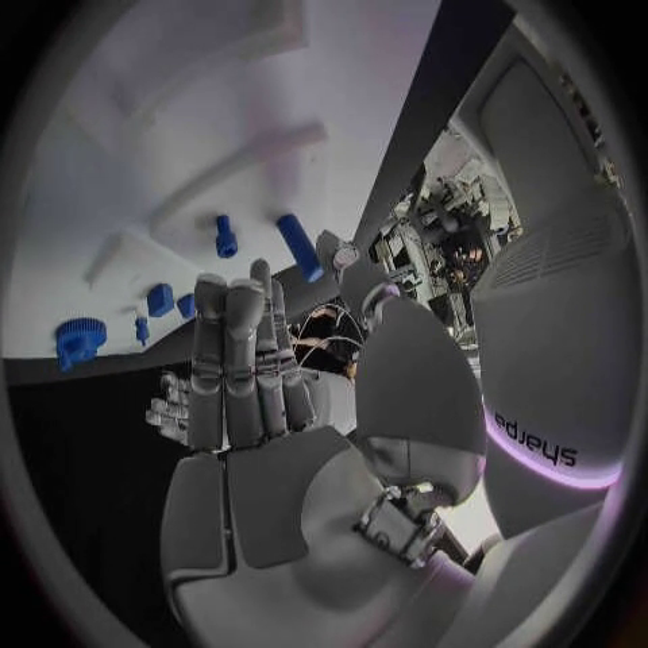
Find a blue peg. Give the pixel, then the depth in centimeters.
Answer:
(226, 236), 9.3 centimeters

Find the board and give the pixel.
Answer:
(203, 110)

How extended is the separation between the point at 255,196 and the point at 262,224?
0.098 ft

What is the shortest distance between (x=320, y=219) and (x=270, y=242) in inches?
1.92

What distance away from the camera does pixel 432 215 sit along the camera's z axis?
2.035 meters

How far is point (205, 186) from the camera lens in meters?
0.073

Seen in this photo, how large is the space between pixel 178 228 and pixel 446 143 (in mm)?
2264

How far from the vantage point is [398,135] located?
97 millimetres

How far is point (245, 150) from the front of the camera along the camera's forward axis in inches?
2.70

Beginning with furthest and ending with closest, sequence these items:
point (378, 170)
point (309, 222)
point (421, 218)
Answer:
point (421, 218), point (309, 222), point (378, 170)

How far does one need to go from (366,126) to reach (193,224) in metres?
0.113

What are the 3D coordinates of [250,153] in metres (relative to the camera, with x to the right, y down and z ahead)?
(-0.034, -0.067, 0.071)

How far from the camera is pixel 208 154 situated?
0.201 feet

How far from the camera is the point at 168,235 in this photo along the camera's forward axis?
8.2 centimetres

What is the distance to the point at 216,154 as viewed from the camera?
0.208 ft

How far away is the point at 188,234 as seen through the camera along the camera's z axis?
9.2 cm

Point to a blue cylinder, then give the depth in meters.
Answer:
[300, 246], 0.123 meters

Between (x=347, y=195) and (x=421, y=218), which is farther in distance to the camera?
(x=421, y=218)

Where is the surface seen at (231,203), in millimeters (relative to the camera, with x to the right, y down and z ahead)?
(-52, -57, 92)

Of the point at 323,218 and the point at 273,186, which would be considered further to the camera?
the point at 323,218
